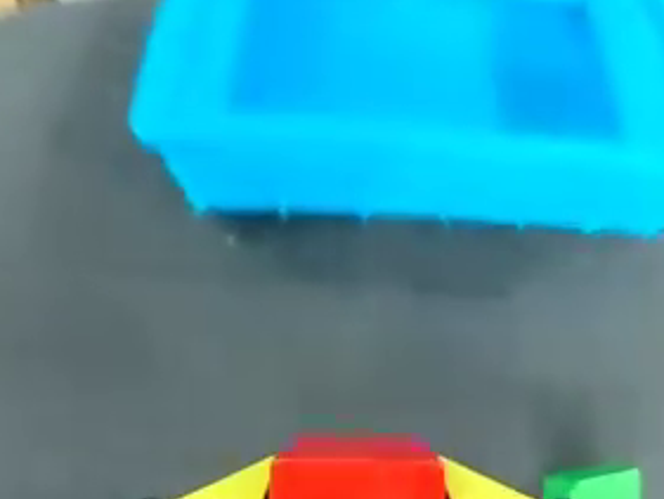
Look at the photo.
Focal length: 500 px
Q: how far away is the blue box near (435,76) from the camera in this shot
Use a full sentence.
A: Measured from the camera, the blue box near (435,76) is 9.3 inches away.
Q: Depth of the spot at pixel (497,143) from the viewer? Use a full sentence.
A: Looking through the camera, the spot at pixel (497,143) is about 5.7 inches away.
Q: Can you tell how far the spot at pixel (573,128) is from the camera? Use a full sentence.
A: The distance from the camera to the spot at pixel (573,128) is 9.0 inches.
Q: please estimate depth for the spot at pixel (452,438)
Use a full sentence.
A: Relative to the camera, the spot at pixel (452,438) sits at a depth of 7.2 inches.
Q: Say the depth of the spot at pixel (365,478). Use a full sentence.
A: The camera is separated from the spot at pixel (365,478) by 3.5 inches.
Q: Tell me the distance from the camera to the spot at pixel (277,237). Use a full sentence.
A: The range from the camera to the spot at pixel (277,237) is 8.2 inches.
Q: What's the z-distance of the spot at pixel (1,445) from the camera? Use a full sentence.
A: The range from the camera to the spot at pixel (1,445) is 6.8 inches.
